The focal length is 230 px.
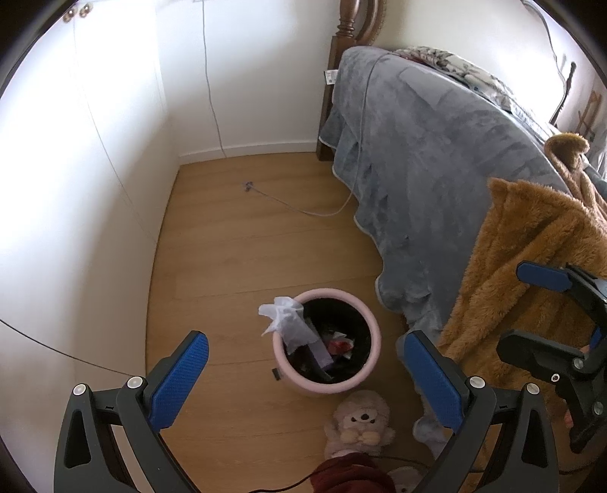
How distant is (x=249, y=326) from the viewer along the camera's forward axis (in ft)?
1.82

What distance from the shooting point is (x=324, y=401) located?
1.544 ft

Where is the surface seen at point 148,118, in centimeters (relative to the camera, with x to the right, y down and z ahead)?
(-51.1, -46.6, 51.3)

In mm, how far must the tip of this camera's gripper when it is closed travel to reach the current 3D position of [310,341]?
275

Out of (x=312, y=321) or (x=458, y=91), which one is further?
(x=312, y=321)

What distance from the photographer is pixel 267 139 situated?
3.008 ft

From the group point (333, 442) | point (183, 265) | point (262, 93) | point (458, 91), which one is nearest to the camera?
point (458, 91)

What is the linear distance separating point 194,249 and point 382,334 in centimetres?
59.8

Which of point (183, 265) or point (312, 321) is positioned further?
point (183, 265)

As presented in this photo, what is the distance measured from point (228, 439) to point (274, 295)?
0.39 meters

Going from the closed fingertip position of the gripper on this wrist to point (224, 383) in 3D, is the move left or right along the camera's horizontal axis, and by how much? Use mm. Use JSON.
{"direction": "left", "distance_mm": 192}

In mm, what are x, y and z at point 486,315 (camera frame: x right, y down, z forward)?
(194, 58, 187)

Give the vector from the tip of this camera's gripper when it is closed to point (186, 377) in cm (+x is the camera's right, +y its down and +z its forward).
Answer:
(-5.1, 1.5, -5.0)

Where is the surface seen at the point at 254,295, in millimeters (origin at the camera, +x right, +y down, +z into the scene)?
(-135, 90, 600)

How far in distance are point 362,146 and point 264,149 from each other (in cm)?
59.6

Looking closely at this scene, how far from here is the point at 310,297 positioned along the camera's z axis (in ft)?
1.23

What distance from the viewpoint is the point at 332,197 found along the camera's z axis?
82.9cm

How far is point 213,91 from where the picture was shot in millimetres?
657

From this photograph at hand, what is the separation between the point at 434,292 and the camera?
12.82 inches

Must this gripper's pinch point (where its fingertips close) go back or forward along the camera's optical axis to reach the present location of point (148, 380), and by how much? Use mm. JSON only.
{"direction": "back", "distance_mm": 67}

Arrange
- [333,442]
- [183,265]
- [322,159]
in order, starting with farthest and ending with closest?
[322,159]
[183,265]
[333,442]

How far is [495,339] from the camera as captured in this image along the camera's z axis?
18.2cm

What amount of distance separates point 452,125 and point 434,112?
0.148 ft

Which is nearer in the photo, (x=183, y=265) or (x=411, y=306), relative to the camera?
(x=411, y=306)

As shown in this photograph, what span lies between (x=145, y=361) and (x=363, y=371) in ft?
1.77

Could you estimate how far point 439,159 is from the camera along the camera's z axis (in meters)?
0.27

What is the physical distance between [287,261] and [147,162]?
22.20 inches
